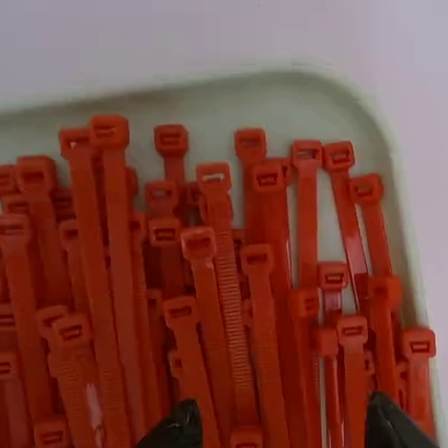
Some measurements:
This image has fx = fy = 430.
To aim at the strap at (180,310), where should the TCP go, across and up or down?
[A] 30 mm to the right, 7 mm up
[B] 30 mm to the left, 7 mm up
Answer: [B] 30 mm to the left, 7 mm up
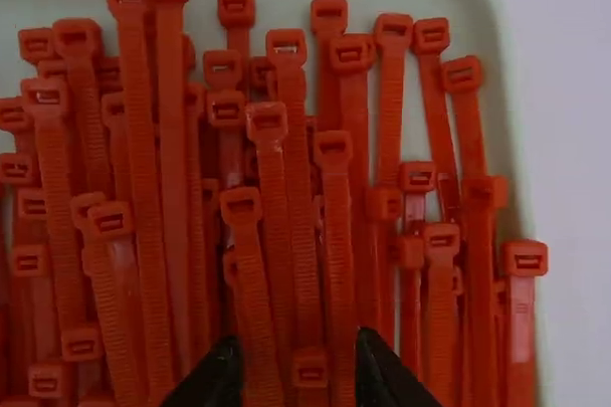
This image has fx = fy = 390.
To aim at the strap at (241,209), where should the TCP go, across and up or down?
[A] 14 mm to the left, 31 mm down
[B] 14 mm to the left, 31 mm up
Answer: [B] 14 mm to the left, 31 mm up
